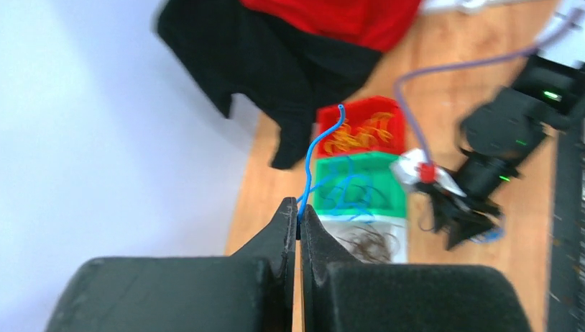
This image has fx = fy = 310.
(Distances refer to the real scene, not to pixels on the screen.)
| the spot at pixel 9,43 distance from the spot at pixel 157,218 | 0.407m. |
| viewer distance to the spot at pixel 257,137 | 0.919m. |
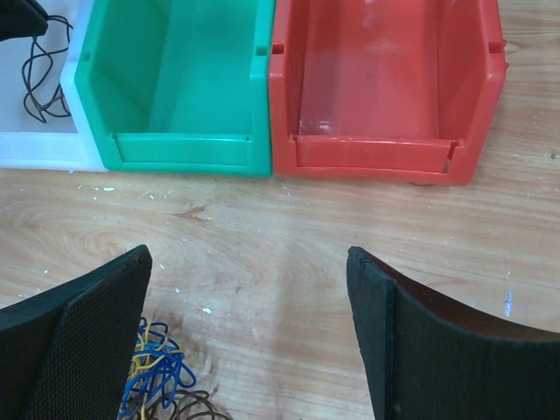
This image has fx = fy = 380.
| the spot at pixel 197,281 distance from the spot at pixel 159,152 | 0.093m. |
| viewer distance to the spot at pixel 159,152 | 0.249m. |
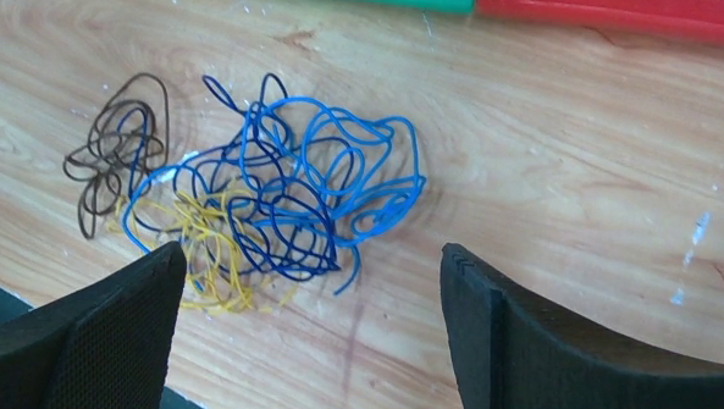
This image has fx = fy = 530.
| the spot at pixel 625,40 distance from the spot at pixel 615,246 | 0.096m. |
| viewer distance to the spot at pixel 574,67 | 0.253m. |
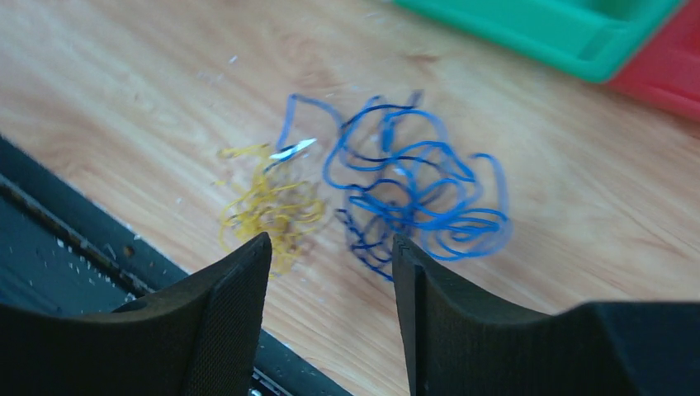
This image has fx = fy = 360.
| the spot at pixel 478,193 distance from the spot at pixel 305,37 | 0.149m. |
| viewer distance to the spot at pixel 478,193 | 0.218m. |
